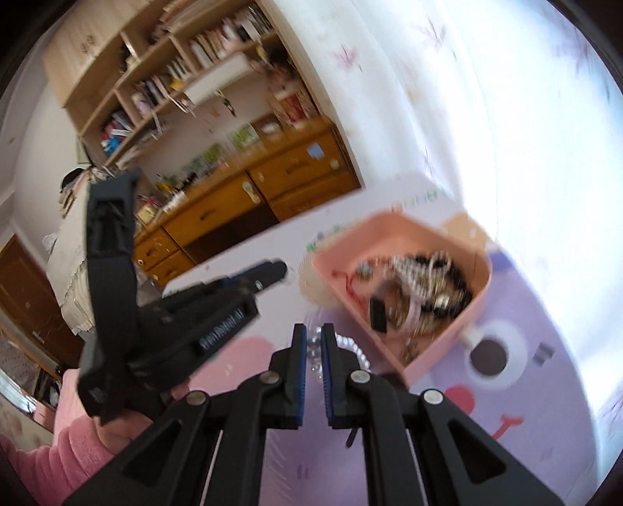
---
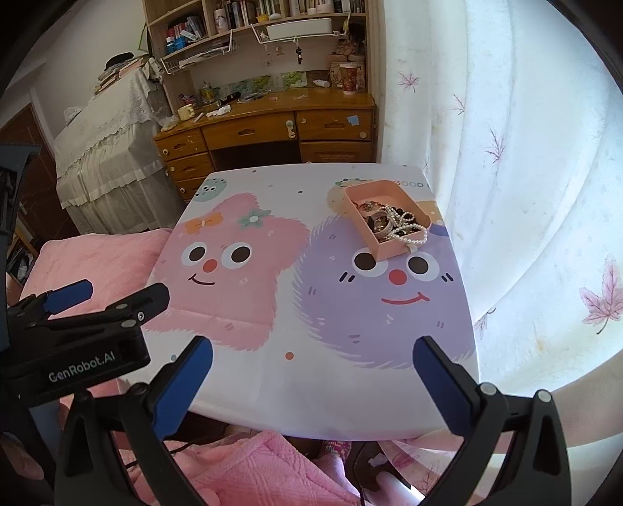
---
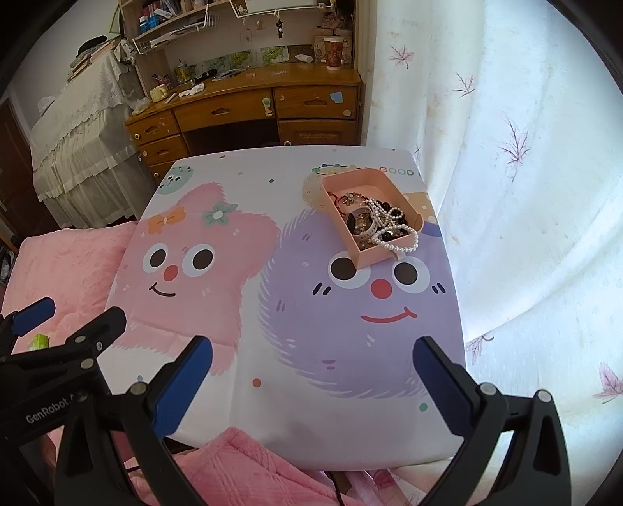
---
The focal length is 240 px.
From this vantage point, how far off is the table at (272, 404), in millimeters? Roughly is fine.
277
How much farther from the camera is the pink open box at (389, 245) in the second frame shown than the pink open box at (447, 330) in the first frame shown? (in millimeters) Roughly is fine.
245
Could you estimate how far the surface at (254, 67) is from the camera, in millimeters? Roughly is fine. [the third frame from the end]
684
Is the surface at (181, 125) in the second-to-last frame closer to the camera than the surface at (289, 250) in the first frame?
no
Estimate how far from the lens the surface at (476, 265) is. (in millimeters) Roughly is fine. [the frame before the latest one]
330
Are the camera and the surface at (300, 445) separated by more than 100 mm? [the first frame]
yes
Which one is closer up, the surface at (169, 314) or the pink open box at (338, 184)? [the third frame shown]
surface at (169, 314)
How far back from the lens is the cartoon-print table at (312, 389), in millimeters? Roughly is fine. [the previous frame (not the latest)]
311
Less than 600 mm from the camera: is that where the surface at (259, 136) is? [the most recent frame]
no
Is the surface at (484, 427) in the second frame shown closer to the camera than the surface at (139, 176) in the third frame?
yes
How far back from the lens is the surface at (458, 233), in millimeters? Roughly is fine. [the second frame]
390
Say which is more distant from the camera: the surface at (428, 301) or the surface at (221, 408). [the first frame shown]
surface at (428, 301)
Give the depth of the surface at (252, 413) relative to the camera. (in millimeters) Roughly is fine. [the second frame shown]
295
